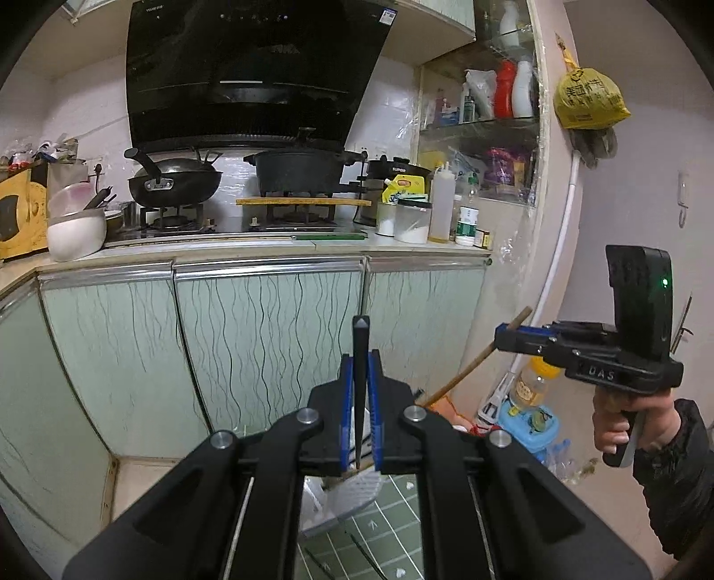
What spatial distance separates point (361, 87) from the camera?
2.562 feet

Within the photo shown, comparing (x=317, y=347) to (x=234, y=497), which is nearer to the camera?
(x=234, y=497)

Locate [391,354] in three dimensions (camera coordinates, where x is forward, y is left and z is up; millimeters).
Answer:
(790, -99, -169)

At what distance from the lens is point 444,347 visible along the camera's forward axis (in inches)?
34.61

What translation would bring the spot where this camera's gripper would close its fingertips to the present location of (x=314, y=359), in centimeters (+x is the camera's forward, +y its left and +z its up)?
(58.3, 11.3, -13.4)

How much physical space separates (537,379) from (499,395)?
0.493ft

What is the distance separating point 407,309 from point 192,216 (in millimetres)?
746

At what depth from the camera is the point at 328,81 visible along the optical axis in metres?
0.744

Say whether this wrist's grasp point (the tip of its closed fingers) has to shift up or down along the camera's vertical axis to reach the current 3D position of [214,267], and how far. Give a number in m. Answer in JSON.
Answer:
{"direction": "up", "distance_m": 0.098}

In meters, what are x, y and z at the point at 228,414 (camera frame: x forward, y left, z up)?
(0.676, 0.371, -0.340)

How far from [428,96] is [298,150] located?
80.5 cm

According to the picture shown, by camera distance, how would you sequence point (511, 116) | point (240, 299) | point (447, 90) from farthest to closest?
point (447, 90), point (511, 116), point (240, 299)

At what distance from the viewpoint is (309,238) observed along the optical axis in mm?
653

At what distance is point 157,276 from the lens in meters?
0.483

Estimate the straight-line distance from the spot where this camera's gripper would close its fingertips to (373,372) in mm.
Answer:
30

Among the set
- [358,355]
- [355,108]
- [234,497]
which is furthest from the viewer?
[355,108]

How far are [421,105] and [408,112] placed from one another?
3.03 inches

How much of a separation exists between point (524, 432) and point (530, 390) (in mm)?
151

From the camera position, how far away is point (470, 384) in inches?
36.62

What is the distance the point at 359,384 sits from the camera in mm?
113

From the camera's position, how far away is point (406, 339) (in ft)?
2.595

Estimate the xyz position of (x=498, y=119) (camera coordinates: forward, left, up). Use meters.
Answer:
(0.717, -0.490, 0.615)

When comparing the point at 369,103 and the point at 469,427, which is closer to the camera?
the point at 469,427

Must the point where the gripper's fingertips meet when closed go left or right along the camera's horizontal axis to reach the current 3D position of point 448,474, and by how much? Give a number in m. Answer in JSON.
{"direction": "right", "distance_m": 0.022}

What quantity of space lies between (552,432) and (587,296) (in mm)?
1021

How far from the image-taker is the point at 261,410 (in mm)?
711

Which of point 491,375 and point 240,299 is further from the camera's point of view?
point 491,375
